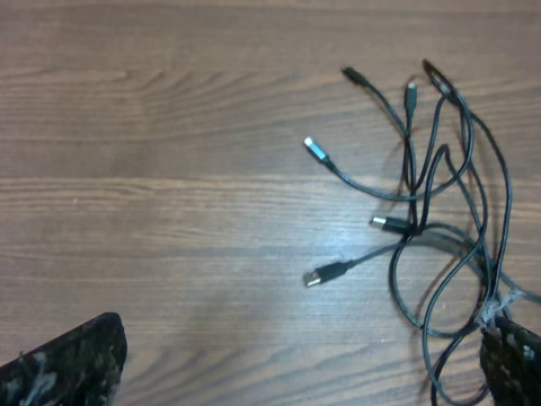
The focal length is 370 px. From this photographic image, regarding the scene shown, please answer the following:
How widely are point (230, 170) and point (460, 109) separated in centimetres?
25.9

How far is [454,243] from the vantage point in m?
0.352

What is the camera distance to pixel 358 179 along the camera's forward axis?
14.62 inches

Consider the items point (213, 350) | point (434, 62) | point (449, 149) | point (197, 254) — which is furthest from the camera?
point (434, 62)

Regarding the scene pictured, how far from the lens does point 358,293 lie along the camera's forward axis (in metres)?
0.342

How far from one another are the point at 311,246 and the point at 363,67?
0.213 m

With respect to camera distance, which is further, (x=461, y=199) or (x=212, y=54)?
(x=212, y=54)

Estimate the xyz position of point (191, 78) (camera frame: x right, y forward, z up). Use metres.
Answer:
(-0.085, 0.405, 0.134)

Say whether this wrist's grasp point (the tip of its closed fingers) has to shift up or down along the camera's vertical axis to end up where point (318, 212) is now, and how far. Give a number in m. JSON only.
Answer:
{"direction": "up", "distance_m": 0.024}

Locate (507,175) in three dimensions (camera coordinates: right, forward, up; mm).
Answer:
(245, 355, 29)

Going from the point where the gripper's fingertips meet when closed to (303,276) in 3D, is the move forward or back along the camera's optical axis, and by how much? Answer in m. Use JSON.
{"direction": "forward", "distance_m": 0.252}

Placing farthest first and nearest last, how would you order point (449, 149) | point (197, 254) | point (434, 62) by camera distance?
point (434, 62), point (449, 149), point (197, 254)

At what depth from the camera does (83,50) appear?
415mm

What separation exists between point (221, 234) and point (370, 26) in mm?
296

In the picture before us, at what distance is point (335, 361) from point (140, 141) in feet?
0.939

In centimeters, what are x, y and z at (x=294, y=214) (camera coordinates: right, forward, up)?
(2.5, 36.3, -1.2)

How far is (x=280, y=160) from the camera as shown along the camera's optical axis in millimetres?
378

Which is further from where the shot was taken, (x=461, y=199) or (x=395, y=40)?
(x=395, y=40)

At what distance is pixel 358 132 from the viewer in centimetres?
38.5

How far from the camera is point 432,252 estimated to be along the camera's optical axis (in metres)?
0.350

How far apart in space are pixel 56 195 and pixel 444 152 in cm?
39.4

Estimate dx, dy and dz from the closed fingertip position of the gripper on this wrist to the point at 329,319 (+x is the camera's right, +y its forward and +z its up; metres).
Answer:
(0.047, 0.242, -0.075)

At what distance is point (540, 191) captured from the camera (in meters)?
0.365

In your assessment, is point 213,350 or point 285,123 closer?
point 213,350

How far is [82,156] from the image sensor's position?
382mm

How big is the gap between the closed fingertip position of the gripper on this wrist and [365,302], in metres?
0.265

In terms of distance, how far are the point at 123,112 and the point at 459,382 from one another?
1.386ft
